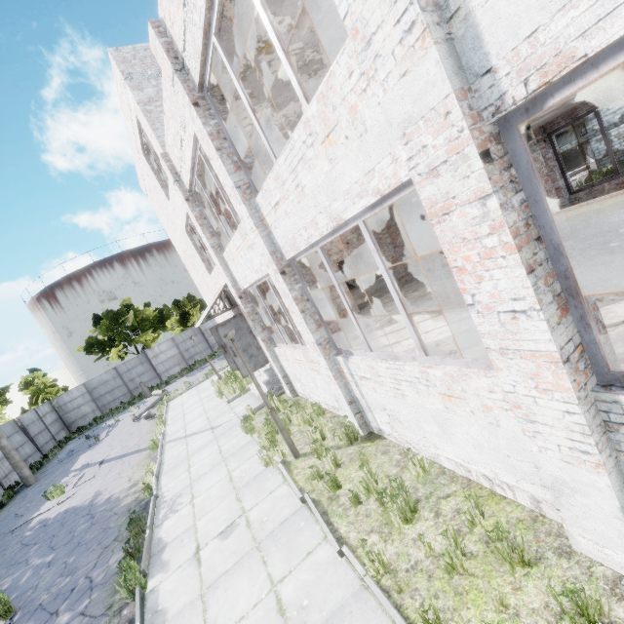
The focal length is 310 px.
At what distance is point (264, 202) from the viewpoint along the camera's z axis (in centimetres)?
573

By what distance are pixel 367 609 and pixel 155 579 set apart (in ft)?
14.4

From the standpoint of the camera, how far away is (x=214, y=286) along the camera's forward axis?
14.2 meters

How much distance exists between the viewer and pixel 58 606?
635 cm

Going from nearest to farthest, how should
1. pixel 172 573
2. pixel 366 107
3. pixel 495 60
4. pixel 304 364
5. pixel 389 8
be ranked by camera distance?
pixel 495 60, pixel 389 8, pixel 366 107, pixel 172 573, pixel 304 364

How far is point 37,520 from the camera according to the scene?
11758 millimetres

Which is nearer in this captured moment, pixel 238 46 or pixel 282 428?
pixel 238 46

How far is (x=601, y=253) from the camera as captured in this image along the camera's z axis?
6730 mm

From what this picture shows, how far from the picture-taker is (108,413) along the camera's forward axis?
91.2 feet

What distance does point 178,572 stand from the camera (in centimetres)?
561

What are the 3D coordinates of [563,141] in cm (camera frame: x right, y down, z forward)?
(1956, -1326, 2431)

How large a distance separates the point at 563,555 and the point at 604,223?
8926mm

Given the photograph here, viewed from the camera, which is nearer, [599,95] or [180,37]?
[180,37]

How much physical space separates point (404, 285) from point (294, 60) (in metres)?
9.14

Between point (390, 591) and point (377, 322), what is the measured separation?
23.5 feet

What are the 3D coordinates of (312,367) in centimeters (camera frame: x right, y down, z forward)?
(1, 143, 809)

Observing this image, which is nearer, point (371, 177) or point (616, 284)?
point (371, 177)

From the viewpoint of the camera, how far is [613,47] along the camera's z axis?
1653mm

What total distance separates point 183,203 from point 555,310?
10582mm

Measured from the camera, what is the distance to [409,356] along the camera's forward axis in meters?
4.54

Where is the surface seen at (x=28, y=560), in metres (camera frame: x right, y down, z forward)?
(-8.15, 7.14, 8.98)

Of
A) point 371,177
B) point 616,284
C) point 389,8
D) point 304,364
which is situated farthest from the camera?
point 304,364

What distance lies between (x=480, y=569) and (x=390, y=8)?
5271mm
